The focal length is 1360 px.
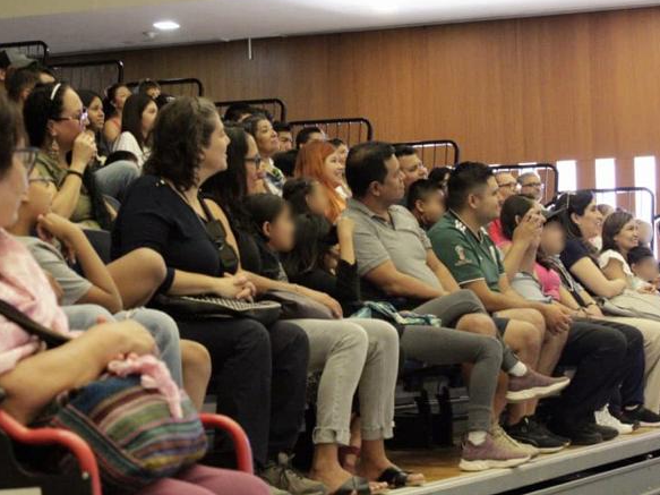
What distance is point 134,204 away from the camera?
371 centimetres

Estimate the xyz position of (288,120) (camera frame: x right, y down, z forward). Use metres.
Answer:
(-0.44, -1.34, 14.36)

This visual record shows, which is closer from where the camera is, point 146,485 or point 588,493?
point 146,485

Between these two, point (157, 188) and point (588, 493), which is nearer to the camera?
point (157, 188)

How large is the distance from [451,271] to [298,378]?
1.86m

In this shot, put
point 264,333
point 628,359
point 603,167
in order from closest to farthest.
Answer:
point 264,333
point 628,359
point 603,167

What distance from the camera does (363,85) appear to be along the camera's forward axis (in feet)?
46.2

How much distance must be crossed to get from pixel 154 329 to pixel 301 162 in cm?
265

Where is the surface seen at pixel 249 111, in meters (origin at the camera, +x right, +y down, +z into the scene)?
(-0.45, -0.75, 7.52)

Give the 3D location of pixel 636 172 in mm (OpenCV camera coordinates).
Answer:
(2961, -722, 13252)

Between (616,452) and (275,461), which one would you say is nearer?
(275,461)

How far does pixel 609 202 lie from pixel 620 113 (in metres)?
0.97

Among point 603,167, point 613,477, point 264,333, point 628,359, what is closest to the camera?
point 264,333

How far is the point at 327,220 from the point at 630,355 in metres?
1.99

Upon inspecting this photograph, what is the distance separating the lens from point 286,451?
3813mm

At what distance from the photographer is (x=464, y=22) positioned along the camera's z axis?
44.9 ft

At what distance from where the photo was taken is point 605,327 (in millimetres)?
6023

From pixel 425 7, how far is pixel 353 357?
9321mm

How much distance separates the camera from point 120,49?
1447cm

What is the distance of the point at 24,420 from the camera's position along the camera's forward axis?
6.47 feet

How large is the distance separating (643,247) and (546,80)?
18.5ft

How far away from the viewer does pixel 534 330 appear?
17.8 feet

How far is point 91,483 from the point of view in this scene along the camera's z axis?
1876mm
